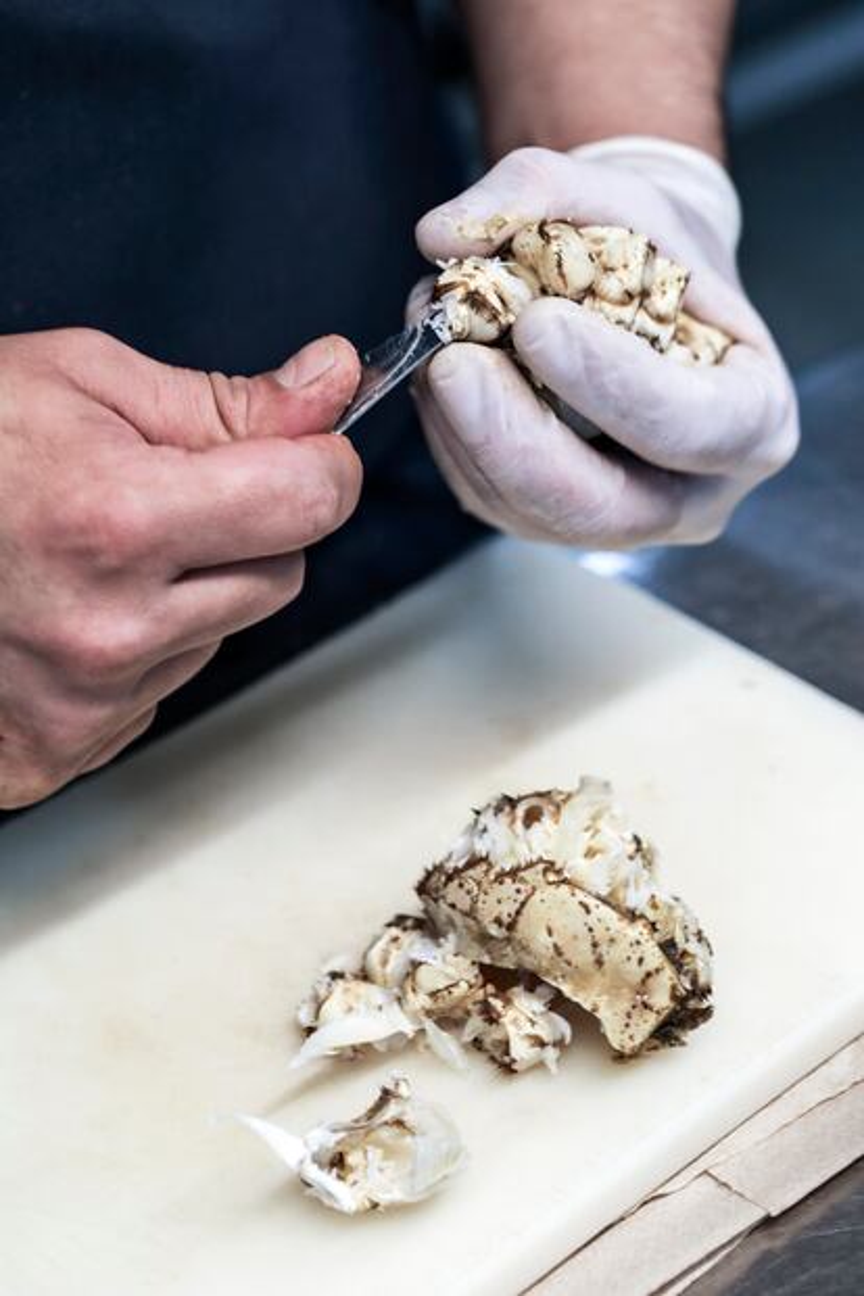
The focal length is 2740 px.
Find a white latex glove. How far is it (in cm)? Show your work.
Location: (606, 364)
Endpoints: (597, 147), (618, 547)
Apparent span = sqrt((618 - 597)^2 + (547 - 147)^2) = 401 px
Real span ≈ 10.3 cm
Depth = focal length * real span / apparent span = 2740 * 10.3 / 401 = 70.4 cm
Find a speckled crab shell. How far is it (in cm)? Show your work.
Location: (574, 929)
Endpoints: (456, 852), (708, 1015)
Apparent span = sqrt((708 - 456)^2 + (1015 - 852)^2) = 300 px
Real span ≈ 6.9 cm
Depth = focal length * real span / apparent span = 2740 * 6.9 / 300 = 63.0 cm
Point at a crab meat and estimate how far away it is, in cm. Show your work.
Location: (577, 278)
Endpoints: (441, 274), (731, 339)
Apparent span = sqrt((731 - 441)^2 + (339 - 274)^2) = 297 px
Real span ≈ 7.4 cm
Depth = focal length * real span / apparent span = 2740 * 7.4 / 297 = 68.3 cm
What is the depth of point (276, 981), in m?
0.679
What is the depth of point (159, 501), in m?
0.620
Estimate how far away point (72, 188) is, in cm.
74.5
